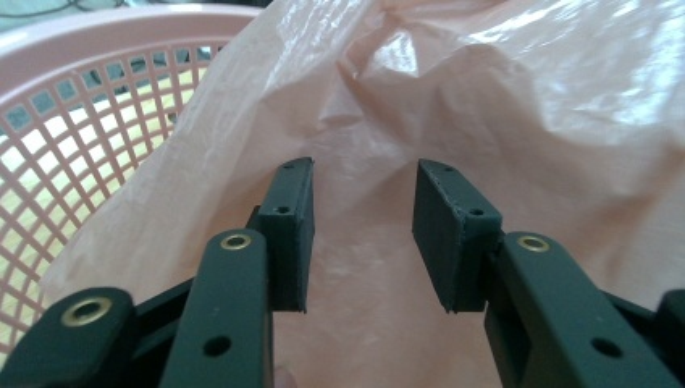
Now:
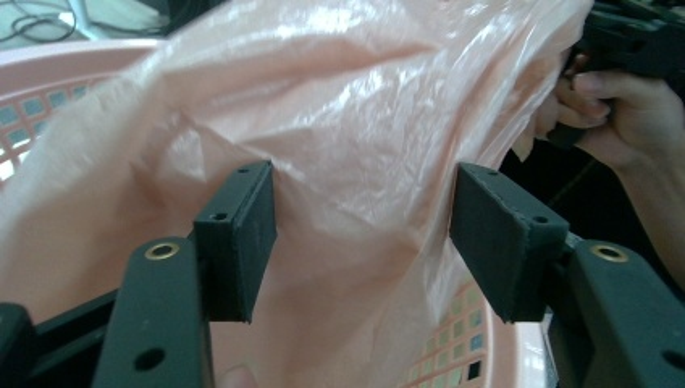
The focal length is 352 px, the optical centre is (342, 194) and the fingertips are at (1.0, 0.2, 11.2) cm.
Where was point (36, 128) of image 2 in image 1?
[138, 84]
